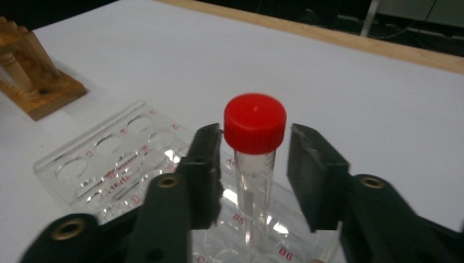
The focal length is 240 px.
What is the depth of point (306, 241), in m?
0.168
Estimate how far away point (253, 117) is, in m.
0.077
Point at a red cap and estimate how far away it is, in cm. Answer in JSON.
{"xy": [255, 115], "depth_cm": 7.5}
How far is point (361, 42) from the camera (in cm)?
41.7
